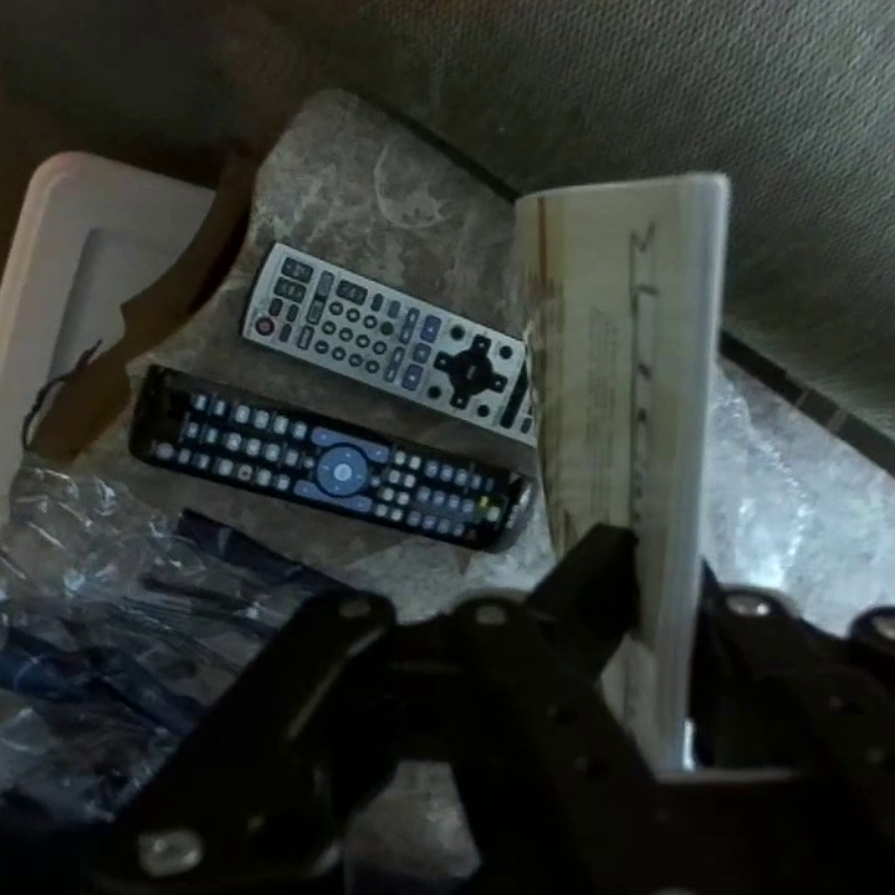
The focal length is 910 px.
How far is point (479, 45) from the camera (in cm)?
35.9
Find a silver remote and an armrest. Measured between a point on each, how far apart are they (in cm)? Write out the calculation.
Silver remote: pixel (388, 336), depth ≈ 45.6 cm
Armrest: pixel (842, 151), depth ≈ 37.2 cm
Difference in the image plane ≈ 20.2 cm
Depth difference = 45.6 - 37.2 = 8.4 cm
Distance = √(difference in the image plane² + depth difference²) = √(20.2² + 8.4²) = 21.9 cm
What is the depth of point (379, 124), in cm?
45.3
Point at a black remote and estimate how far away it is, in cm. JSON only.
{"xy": [335, 460], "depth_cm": 45.2}
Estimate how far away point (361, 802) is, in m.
0.103
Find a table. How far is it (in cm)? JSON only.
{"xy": [358, 162], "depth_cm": 45.5}
